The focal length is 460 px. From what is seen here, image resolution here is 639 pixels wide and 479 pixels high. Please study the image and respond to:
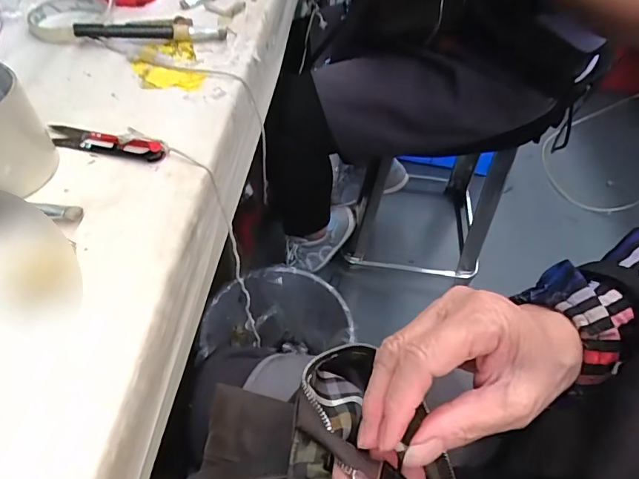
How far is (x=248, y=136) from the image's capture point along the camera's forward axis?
455 millimetres

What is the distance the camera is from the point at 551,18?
23.09 inches

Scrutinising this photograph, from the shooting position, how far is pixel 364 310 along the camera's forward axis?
44.82 inches

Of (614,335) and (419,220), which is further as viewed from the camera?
(419,220)

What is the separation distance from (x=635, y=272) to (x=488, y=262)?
1.131 metres

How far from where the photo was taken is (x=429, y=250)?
1349 millimetres

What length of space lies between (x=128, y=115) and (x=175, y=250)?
5.92 inches

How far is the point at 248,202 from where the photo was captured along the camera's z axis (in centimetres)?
72.3

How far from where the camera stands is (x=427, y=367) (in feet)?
0.650

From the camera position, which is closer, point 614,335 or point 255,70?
point 614,335

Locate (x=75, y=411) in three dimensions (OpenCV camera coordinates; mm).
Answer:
(-133, 94, 253)

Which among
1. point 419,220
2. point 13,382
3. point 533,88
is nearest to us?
point 13,382

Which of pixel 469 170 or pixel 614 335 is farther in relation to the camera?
pixel 469 170

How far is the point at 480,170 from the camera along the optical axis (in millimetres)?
1274

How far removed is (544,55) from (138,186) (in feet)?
1.864

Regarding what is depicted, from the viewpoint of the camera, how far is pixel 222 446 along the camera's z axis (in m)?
0.257

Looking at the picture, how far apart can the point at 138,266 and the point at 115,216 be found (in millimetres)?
53

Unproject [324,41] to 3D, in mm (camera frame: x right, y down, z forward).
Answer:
(8, -322, 750)

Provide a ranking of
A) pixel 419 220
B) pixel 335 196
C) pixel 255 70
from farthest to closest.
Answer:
pixel 419 220 → pixel 335 196 → pixel 255 70

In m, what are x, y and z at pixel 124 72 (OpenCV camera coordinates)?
(-0.187, -0.160, 0.442)

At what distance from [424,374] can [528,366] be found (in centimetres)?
5.2

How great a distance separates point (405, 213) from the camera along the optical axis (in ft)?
4.156

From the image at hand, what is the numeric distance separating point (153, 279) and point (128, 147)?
0.128 metres
